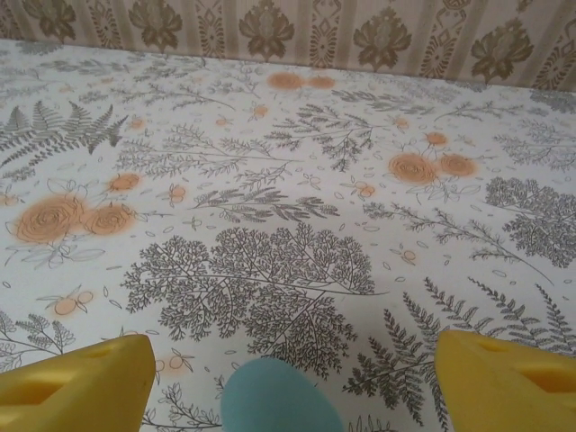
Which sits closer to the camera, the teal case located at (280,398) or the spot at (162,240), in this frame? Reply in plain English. For the teal case located at (280,398) versus the spot at (162,240), closer to the camera is the teal case located at (280,398).
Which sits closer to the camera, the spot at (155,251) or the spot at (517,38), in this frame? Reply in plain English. For the spot at (155,251) versus the spot at (517,38), closer to the camera is the spot at (155,251).
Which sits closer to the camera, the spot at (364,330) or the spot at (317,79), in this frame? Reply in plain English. For the spot at (364,330) versus the spot at (317,79), closer to the camera is the spot at (364,330).
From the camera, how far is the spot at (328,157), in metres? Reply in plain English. The distance from the camera to the spot at (328,157) is 0.304 metres.
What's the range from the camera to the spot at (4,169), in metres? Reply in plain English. The estimated depth of the spot at (4,169) from the camera is 0.280 metres.
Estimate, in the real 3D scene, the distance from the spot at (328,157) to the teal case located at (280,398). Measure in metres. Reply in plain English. A straight line from the spot at (328,157) to the teal case located at (280,398) would be 0.203 metres long.
